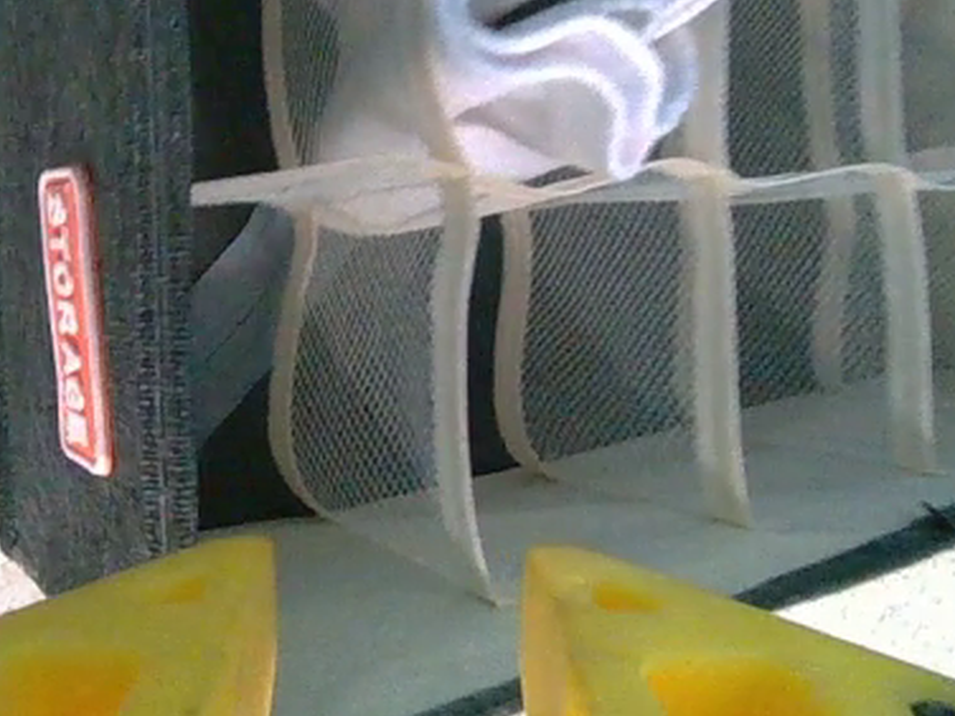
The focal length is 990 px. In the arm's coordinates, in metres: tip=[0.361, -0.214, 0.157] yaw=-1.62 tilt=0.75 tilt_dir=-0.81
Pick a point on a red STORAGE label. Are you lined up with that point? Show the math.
Red STORAGE label: pixel (72, 316)
Where the gripper would land, going straight down: (50, 415)
Offset right in the image ~ -0.013 m (as if seen from straight overhead; perspective puts the point's pixel right of the landing spot)
Offset up in the image ~ 0.024 m
Image right, in the arm's axes = (cos(yaw), sin(yaw)) = (cos(-1.62), sin(-1.62)) = (-0.049, -0.999)
Image up, in the arm's axes = (-sin(yaw), cos(yaw)) = (0.999, -0.049)
Move = offset right * image right + offset up * image up = -0.013 * (-0.049, -0.999) + 0.024 * (0.999, -0.049) = (0.025, 0.012) m
Goal = tip + move = (0.361, -0.214) + (0.025, 0.012) = (0.386, -0.202) m
Distance to move = sqrt(0.025**2 + 0.012**2) = 0.028 m
Lined up (within 0.02 m)? 0.028 >= 0.02, so no
